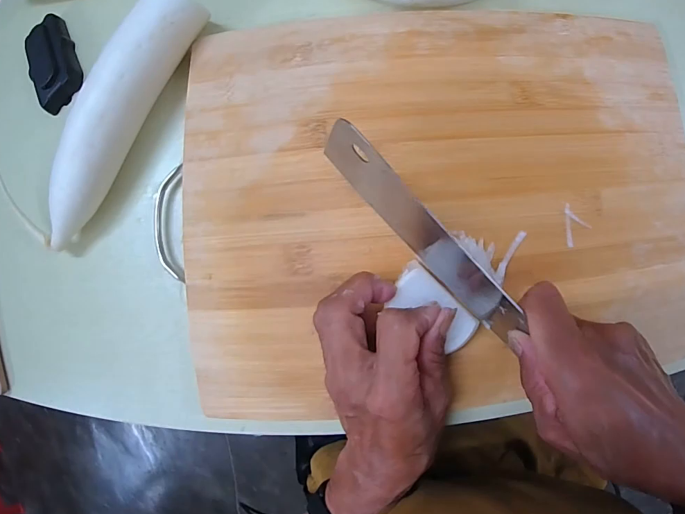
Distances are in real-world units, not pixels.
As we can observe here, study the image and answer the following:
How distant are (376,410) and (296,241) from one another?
120mm

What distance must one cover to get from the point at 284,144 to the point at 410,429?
0.190m

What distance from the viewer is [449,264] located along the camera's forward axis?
0.816 feet

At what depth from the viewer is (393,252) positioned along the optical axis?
267mm

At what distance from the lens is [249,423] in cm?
29.3

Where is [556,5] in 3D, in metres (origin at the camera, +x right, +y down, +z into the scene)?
(0.167, -0.202, 0.268)

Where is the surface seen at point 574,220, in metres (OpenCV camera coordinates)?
(0.153, -0.022, 0.252)

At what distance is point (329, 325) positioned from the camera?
21.7cm

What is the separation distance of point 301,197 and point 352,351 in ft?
0.355

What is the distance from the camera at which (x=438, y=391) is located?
8.87 inches

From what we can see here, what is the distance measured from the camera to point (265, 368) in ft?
0.907

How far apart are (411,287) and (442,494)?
13.7cm

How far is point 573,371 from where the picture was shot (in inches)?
6.12

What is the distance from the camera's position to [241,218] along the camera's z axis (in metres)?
0.278

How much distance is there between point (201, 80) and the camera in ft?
0.927

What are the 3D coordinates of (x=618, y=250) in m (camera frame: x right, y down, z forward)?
(0.187, 0.000, 0.249)

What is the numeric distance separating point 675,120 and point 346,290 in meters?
0.278
